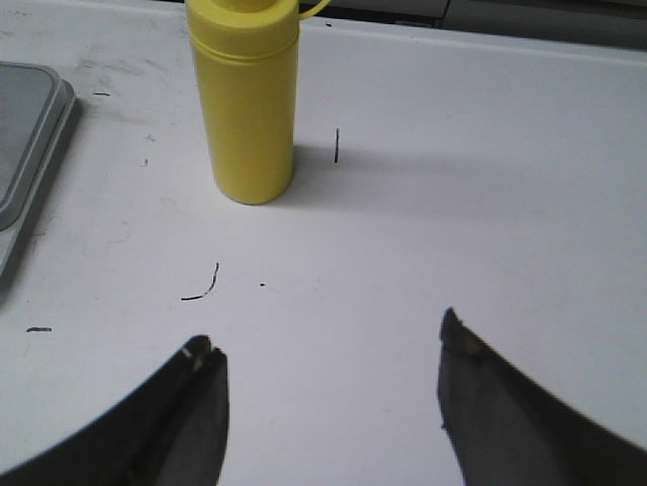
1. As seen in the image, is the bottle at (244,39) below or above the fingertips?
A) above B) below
A
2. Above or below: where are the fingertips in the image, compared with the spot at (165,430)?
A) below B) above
B
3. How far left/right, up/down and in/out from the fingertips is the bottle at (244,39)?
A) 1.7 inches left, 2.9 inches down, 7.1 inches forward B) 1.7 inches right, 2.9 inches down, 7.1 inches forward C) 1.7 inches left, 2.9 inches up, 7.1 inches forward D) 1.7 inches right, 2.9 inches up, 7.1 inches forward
C
